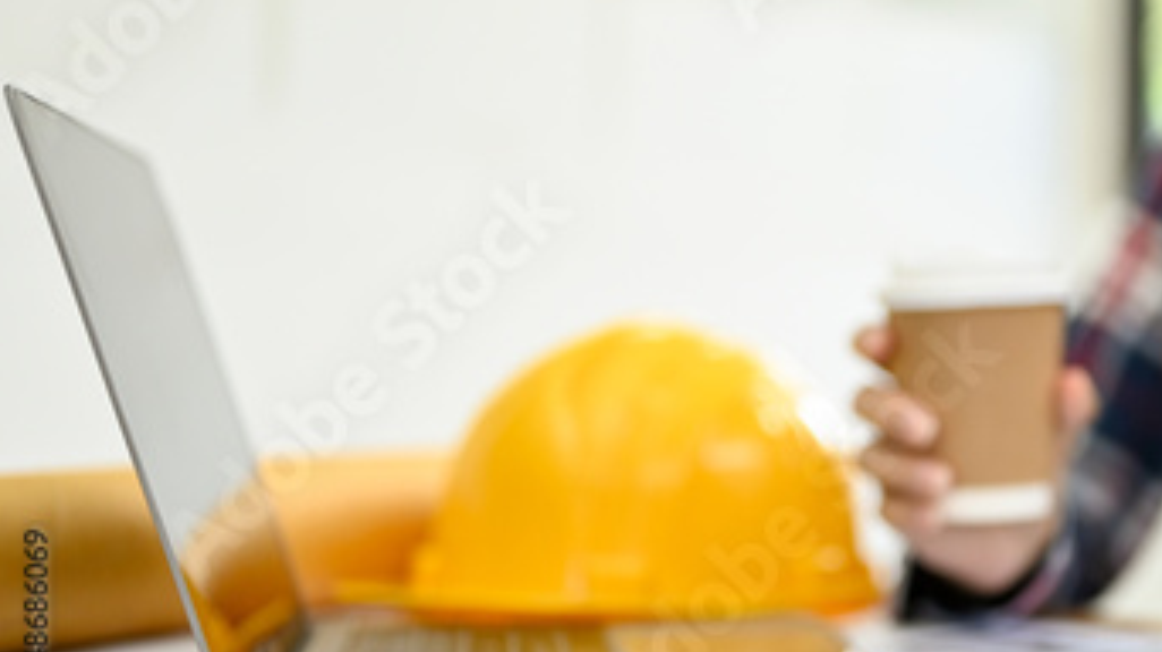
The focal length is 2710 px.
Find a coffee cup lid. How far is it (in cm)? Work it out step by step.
Position in the image: (973, 286)
Edges: (881, 293), (1065, 286)
Apparent span = sqrt((1065 - 881)**2 + (293 - 286)**2) = 184 px
Actual span ~ 8.5 cm
Depth = focal length * actual span / apparent span = 2710 * 8.5 / 184 = 125.2 cm
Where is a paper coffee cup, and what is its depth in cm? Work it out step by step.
Position in the image: (987, 382)
Edges: (959, 266), (1014, 521)
Apparent span = sqrt((1014 - 959)**2 + (521 - 266)**2) = 261 px
Actual span ~ 12.4 cm
Depth = focal length * actual span / apparent span = 2710 * 12.4 / 261 = 128.8 cm
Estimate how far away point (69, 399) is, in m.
1.452
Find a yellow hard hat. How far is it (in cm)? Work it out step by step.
Position in the image: (643, 490)
Edges: (443, 497), (847, 487)
Apparent span = sqrt((847 - 443)**2 + (497 - 487)**2) = 404 px
Actual span ~ 20.8 cm
Depth = focal length * actual span / apparent span = 2710 * 20.8 / 404 = 139.5 cm
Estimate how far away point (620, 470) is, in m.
1.380
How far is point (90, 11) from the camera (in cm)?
144.8
